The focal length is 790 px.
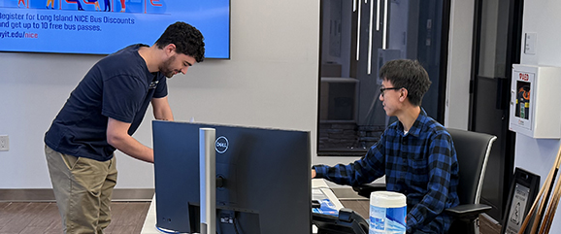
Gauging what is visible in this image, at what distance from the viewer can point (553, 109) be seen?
467 centimetres

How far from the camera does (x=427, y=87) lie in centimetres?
322

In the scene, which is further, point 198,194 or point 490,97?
point 490,97

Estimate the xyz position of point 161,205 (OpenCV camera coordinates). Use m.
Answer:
(-0.37, 0.28, 2.54)

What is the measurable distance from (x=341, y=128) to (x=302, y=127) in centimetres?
41

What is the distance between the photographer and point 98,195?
3.77 m

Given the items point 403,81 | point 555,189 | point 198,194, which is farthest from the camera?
point 555,189

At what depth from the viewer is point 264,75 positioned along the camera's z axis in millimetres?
6703

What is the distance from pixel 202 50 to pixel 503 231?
6.68 feet

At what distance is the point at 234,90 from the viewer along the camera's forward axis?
669 cm

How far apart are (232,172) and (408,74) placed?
1088 mm

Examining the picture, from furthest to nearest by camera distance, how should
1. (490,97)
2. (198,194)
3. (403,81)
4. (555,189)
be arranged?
(490,97) > (555,189) > (403,81) > (198,194)

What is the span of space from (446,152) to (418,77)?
13.0 inches

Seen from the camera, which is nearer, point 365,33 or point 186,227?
point 186,227

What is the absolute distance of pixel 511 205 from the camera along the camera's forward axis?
4791mm

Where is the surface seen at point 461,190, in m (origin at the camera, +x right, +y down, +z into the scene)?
(0.78, 0.32, 3.36)

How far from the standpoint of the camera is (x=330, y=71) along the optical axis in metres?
6.93

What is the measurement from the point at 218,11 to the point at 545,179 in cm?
309

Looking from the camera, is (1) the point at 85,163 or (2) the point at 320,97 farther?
(2) the point at 320,97

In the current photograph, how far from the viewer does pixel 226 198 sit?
2.38 metres

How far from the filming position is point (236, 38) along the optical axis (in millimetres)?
6635

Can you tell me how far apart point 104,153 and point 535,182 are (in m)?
2.52

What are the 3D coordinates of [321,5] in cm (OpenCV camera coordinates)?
(35, -94, 674)
